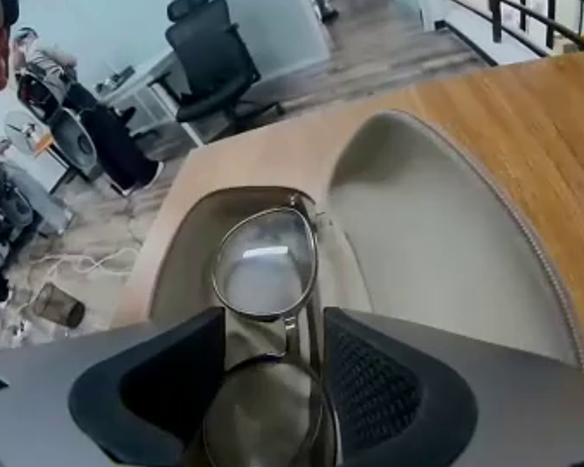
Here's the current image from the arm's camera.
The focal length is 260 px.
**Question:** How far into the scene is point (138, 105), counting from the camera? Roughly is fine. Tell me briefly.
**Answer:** About 250 cm from the camera.

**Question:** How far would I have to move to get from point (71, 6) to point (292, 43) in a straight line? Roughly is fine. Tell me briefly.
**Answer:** About 242 cm apart.

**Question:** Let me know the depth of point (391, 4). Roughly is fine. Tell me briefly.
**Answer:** About 226 cm from the camera.

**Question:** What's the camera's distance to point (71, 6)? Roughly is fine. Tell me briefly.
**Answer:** 151 cm.

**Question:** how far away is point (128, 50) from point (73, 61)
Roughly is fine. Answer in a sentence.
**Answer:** They're about 111 cm apart.

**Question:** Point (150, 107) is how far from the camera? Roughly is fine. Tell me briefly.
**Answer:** 252 cm from the camera.

